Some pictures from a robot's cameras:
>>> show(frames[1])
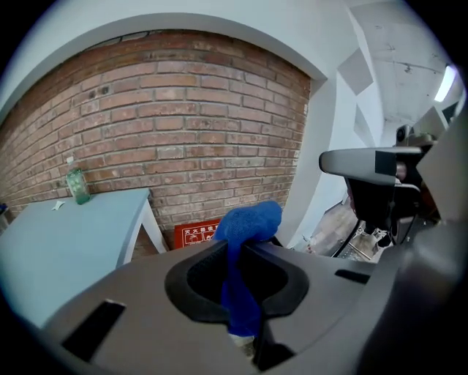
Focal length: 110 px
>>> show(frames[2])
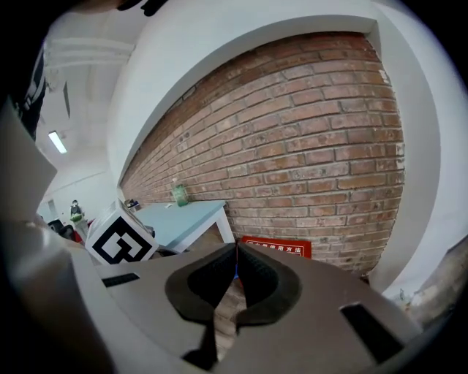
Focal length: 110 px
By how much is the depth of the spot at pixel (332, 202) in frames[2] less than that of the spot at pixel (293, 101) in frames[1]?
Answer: 13.3 centimetres
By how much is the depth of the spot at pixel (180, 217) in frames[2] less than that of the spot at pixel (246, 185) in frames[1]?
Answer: 9.7 centimetres
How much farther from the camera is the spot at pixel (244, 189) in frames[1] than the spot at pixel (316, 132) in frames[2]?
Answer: 32.4 centimetres
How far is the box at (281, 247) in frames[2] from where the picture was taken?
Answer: approximately 46.4 centimetres
